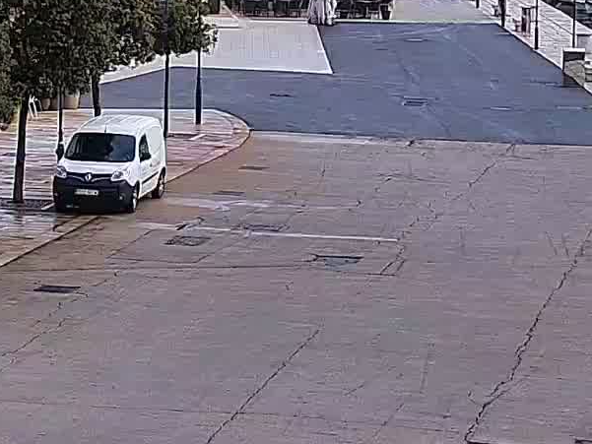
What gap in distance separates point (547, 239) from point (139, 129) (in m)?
6.35

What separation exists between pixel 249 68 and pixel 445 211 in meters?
20.4

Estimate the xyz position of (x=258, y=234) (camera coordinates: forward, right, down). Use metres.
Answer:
(32.70, -0.50, 0.17)

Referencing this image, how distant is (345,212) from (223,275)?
5721mm

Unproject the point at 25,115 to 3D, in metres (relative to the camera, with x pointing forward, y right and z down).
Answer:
(34.83, -3.88, -1.53)

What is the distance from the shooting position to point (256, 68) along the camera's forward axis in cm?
5517

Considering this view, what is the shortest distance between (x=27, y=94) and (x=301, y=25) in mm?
33495

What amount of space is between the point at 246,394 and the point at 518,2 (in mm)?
58131

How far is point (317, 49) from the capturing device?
198 feet

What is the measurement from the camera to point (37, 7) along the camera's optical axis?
3420 cm

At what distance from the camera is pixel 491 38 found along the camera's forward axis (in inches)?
2561

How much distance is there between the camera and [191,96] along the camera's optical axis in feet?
161

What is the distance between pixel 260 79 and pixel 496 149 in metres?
11.2

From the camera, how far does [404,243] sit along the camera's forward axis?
3218cm

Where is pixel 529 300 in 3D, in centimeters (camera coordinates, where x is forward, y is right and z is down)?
(2795, 269, 91)

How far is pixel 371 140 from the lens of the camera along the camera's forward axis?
143 feet

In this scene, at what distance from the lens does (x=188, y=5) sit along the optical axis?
4216 cm

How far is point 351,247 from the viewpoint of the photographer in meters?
31.8
